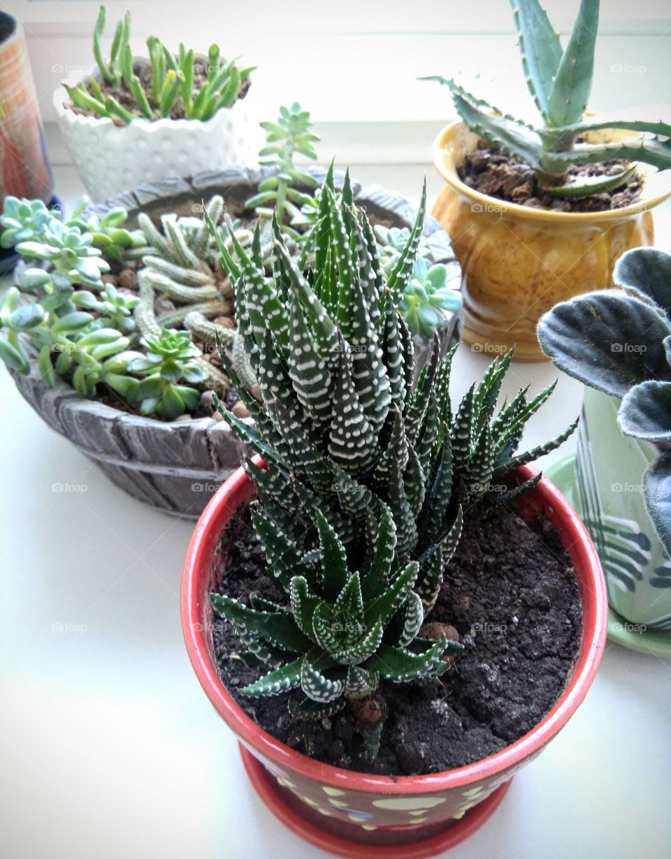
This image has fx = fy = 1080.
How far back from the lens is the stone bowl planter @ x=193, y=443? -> 432 mm from the camera.
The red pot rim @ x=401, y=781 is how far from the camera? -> Roughly 317 mm from the viewpoint.
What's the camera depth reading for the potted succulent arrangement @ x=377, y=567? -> Depth: 327 mm.
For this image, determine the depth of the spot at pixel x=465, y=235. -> Depth: 549 mm.
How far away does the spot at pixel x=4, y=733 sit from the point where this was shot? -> Roughly 437 mm from the viewpoint.
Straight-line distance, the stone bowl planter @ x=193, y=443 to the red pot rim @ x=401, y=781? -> Around 169 mm.
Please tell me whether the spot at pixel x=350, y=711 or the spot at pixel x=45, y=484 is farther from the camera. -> It's the spot at pixel x=45, y=484.
